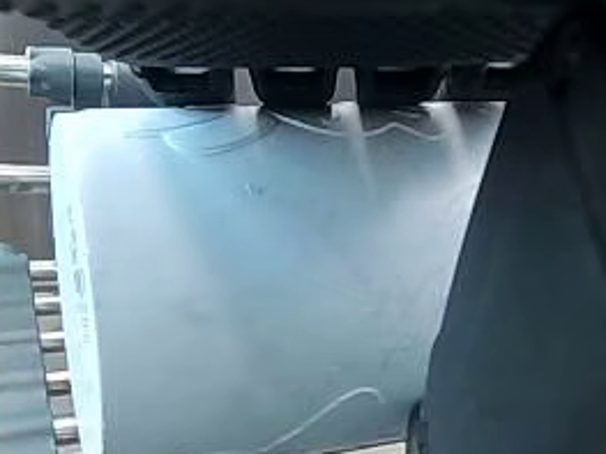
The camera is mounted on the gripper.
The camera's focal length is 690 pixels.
Tell me by how much the spot at pixel x=250, y=450 is farther from the camera than the spot at pixel x=489, y=173. In cm, please.
=> 3.4
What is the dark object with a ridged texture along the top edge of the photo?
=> It appears to be part of the gripper.
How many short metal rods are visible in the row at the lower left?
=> Five rods
depth of the spot at pixel x=231, y=58
In cm, please.
=> 7.2
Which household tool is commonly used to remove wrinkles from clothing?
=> A clothes iron
distance from camera to the spot @ x=240, y=286 in cm?
=> 9.1
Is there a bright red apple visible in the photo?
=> No, there is no bright red apple visible.
